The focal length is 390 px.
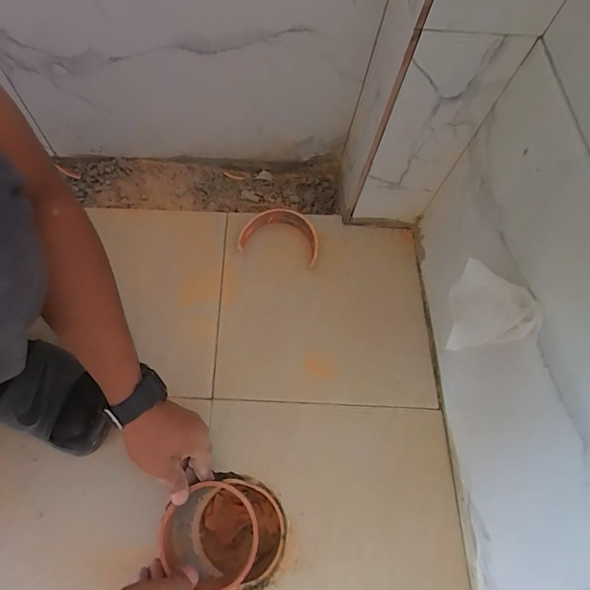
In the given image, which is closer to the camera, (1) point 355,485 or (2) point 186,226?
(1) point 355,485

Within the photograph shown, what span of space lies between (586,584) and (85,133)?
2.445 feet

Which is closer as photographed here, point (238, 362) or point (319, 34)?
point (319, 34)

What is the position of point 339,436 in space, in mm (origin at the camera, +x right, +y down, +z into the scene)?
(53, 177, 499)

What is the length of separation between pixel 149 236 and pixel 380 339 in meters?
0.362

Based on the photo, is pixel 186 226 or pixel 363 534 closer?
pixel 363 534

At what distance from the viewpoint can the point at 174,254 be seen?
0.559m

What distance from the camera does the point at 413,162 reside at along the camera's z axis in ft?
1.656

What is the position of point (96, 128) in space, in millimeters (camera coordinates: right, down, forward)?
(-303, -253, 557)

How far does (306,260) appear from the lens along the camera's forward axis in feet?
1.908

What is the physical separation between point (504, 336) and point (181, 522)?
418mm

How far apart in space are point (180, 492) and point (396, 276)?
1.312ft

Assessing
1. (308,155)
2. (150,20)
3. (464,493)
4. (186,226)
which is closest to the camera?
(150,20)

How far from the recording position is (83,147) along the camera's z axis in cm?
58.7

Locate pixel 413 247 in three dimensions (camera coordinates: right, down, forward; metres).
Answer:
(0.173, -0.071, 0.609)

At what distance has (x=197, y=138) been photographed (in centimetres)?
59.1

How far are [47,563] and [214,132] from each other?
0.602 meters

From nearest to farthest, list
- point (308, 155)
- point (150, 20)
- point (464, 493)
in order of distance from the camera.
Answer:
point (150, 20) < point (464, 493) < point (308, 155)

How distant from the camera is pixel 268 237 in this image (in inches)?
23.26

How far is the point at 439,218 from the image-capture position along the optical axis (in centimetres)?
55.8

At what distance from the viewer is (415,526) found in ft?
1.532

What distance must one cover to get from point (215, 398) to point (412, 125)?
40.6 centimetres

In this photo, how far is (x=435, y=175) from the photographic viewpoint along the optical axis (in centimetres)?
51.9
